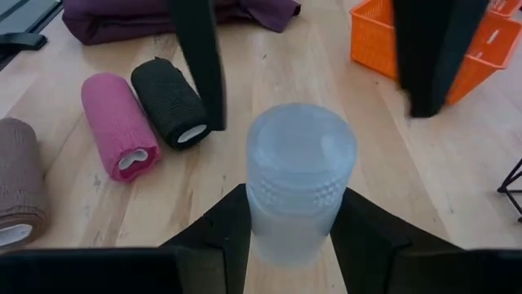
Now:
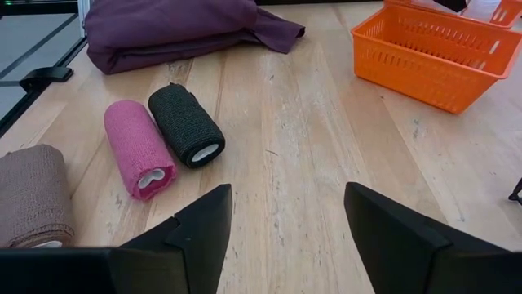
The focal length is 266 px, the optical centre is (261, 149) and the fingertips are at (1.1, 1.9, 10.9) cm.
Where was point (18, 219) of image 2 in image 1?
out of view
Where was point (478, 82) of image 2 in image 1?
[476, 72]
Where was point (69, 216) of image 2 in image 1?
[41, 198]
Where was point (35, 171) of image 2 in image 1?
[2, 148]
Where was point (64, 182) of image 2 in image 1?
[36, 160]
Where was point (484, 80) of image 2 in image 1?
[482, 70]
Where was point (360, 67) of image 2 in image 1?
[357, 49]
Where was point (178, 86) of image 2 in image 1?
[164, 60]
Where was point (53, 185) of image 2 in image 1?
[23, 164]
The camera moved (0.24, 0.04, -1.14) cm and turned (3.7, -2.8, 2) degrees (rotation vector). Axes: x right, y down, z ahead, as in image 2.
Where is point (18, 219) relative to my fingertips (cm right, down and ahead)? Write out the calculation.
In image 1: out of view, so can't triangulate
Estimated depth ≈ 17.5 cm
Right of the camera ≈ -16.2 cm
Down from the camera ≈ 4.6 cm
From the fingertips = (right, down, depth) − fingertips = (-16.2, 4.6, 17.5) − (1.1, 1.9, 10.9) = (-17.3, 2.7, 6.6) cm
Is that point where the fingertips would close? no
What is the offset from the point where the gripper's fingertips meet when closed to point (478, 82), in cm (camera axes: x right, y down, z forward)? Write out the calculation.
In image 1: (476, 72)
Lens distortion: small
With the camera's turn undone = (476, 72) rotated by (-3.7, 2.8, -2) degrees = (492, 80)
Disparity in x = 492 − 478 = 14 px
Pixels from centre = 492 − 261 = 231 px
Depth = (focal length × move right − pixels from centre × move ahead) / disparity = (266 × 0.24 − 231 × (-1.14)) / 14 = (63.84 − (-263.34)) / 14 = 327.18 / 14 = 23.4 cm
Right of the camera ≈ 19.3 cm
Down from the camera ≈ -5.9 cm
From the fingertips = (right, down, depth) − fingertips = (19.3, -5.9, 23.4) − (1.1, 1.9, 10.9) = (18.2, -7.8, 12.5) cm
Is that point where the fingertips would close? no
